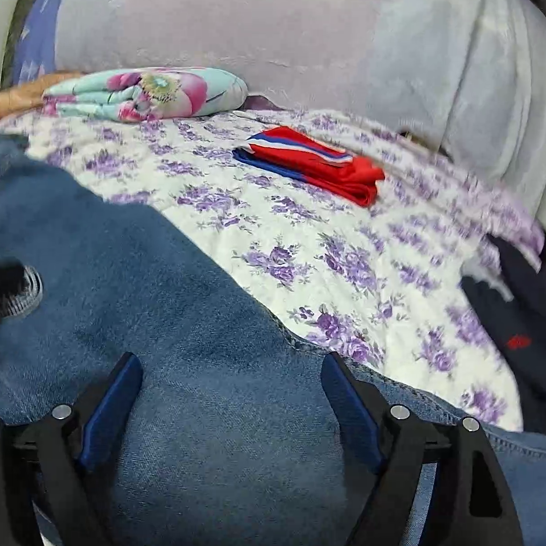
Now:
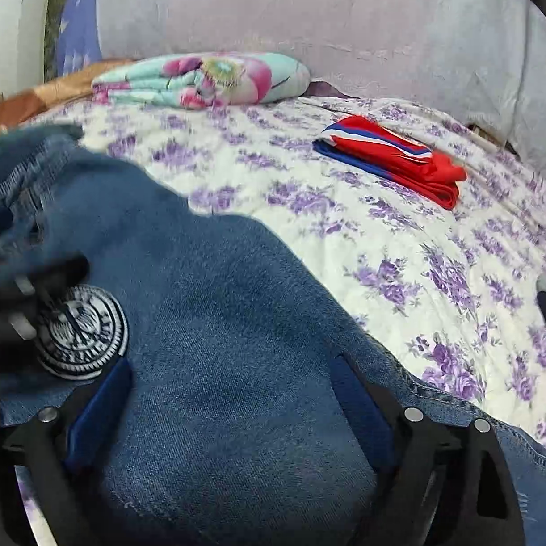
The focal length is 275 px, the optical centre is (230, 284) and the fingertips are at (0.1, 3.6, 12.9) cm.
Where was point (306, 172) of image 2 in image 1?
[220, 177]
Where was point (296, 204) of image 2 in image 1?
[202, 203]
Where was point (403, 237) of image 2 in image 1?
[302, 228]
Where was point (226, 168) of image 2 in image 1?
[146, 175]
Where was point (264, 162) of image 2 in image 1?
[182, 169]
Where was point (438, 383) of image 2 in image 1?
[322, 346]
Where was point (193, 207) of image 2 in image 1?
[111, 207]
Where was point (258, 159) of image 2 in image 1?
[177, 167]
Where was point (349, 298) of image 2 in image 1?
[234, 274]
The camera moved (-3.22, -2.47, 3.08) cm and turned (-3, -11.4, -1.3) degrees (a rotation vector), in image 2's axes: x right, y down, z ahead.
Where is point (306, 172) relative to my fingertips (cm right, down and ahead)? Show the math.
Same point in image 1: (220, 177)
Lens distortion: too large to triangulate
Estimated depth ~ 28.5 cm
Right of the camera ~ 8.7 cm
Down from the camera ~ -12.8 cm
From the fingertips = (right, down, depth) - fingertips = (8.7, -12.8, 28.5) - (0.1, 3.6, 12.9) = (8.6, -16.4, 15.6) cm
Between the fingers? no
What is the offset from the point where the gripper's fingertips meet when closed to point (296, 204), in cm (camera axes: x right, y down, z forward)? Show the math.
Same point in image 1: (202, 203)
Lens distortion: too large to triangulate
Estimated depth ~ 23.3 cm
Right of the camera ~ 5.9 cm
Down from the camera ~ -7.2 cm
From the fingertips = (right, down, depth) - fingertips = (5.9, -7.2, 23.3) - (0.1, 3.6, 12.9) = (5.8, -10.8, 10.4) cm
Between the fingers? no
